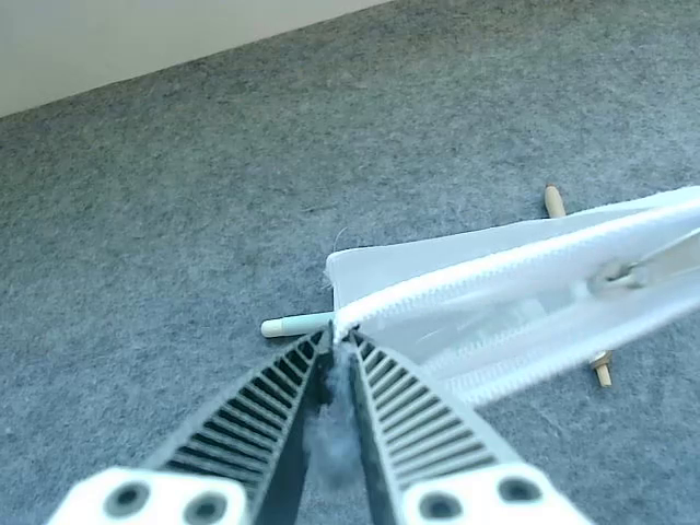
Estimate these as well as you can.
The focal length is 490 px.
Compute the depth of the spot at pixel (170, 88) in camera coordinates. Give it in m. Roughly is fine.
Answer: 0.42 m
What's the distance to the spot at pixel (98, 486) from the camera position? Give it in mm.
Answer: 74 mm
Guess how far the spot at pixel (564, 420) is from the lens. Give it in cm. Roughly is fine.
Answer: 28 cm
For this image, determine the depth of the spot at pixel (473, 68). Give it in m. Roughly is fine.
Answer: 0.41 m
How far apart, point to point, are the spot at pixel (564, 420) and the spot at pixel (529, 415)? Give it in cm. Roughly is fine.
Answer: 2 cm
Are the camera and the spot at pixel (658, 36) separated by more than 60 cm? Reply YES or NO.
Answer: NO
